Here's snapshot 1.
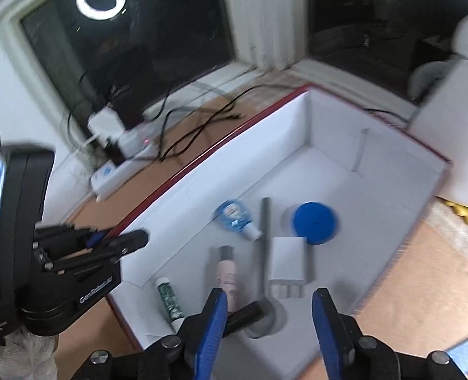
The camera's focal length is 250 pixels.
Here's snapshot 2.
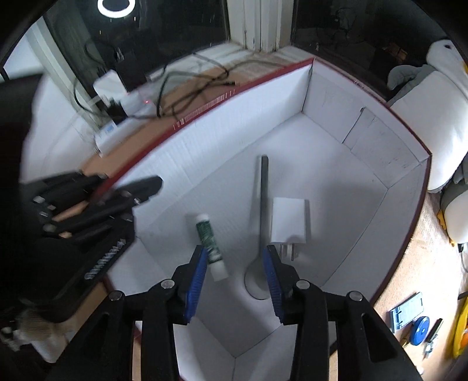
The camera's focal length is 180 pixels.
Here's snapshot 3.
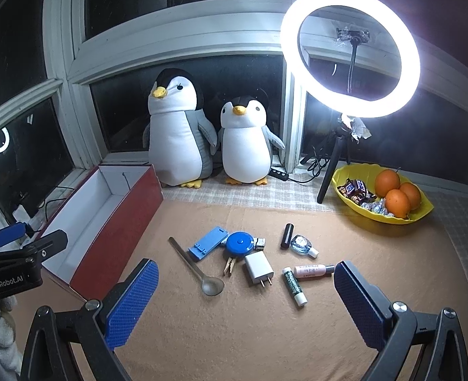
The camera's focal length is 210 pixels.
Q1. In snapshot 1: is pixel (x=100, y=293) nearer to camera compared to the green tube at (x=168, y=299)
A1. Yes.

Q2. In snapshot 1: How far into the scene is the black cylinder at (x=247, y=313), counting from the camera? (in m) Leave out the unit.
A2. 0.218

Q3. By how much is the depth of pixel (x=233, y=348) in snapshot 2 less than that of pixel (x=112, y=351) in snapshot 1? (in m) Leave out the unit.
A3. 0.079

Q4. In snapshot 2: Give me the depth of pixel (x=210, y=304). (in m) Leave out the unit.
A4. 0.170

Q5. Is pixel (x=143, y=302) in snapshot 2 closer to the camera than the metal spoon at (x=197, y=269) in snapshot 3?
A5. Yes.

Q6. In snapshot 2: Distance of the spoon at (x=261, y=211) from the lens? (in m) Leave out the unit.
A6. 0.198

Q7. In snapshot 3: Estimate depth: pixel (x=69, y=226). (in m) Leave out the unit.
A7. 0.376

